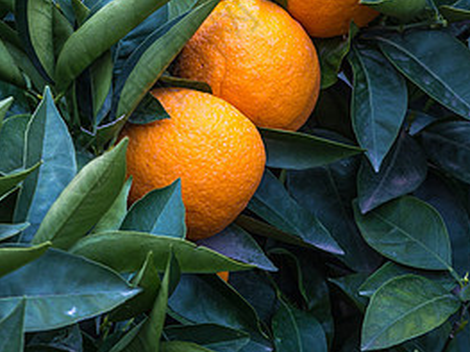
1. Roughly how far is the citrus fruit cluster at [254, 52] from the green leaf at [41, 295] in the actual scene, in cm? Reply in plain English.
The segment joining the citrus fruit cluster at [254, 52] and the green leaf at [41, 295] has a length of 20.7 cm.
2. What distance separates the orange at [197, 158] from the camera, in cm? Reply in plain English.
The camera is separated from the orange at [197, 158] by 68.8 cm.
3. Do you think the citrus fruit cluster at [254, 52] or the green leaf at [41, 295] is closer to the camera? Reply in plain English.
The nearer to the camera, of the citrus fruit cluster at [254, 52] and the green leaf at [41, 295], is the green leaf.
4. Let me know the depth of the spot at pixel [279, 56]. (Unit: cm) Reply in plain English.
Relative to the camera, the spot at pixel [279, 56] sits at a depth of 72.7 cm.
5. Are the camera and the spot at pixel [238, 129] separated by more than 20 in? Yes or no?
Yes.
